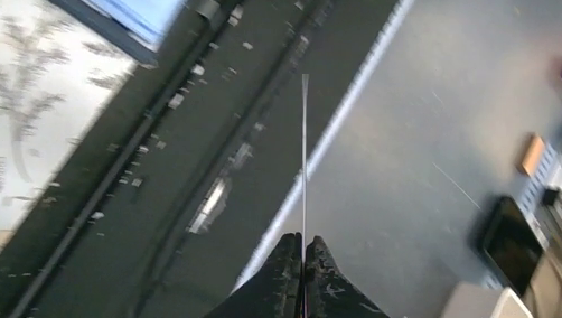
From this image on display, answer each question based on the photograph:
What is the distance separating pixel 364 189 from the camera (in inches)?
17.24

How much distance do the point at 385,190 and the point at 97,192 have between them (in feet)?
0.861

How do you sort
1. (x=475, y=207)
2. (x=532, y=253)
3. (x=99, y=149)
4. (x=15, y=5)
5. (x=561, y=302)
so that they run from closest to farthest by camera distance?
(x=15, y=5) < (x=99, y=149) < (x=475, y=207) < (x=532, y=253) < (x=561, y=302)

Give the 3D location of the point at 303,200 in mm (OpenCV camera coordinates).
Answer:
(19, 34, 385)

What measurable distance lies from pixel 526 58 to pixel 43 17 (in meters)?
0.534

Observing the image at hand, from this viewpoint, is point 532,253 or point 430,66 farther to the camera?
point 532,253

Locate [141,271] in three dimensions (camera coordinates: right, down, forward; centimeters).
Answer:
(-9.2, 7.5, 32.0)

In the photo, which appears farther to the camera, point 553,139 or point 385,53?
point 553,139

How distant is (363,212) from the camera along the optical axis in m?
0.440

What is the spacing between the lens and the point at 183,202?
1.092 feet

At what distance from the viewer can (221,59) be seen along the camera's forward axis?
33.9cm

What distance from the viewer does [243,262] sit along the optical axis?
36.5 cm

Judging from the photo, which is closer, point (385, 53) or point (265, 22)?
point (265, 22)

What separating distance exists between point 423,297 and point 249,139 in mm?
292

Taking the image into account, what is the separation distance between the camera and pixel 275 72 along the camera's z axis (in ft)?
1.200

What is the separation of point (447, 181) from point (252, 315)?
0.471 meters

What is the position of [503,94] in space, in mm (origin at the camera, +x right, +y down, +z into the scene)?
(264, -76, 559)

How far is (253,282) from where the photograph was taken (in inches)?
3.96

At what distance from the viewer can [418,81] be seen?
463mm

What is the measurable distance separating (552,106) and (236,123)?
49.6 centimetres

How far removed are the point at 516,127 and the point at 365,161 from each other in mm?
272

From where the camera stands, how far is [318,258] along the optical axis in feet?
0.381

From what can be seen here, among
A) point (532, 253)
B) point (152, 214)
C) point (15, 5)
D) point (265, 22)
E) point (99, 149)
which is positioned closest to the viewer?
point (15, 5)
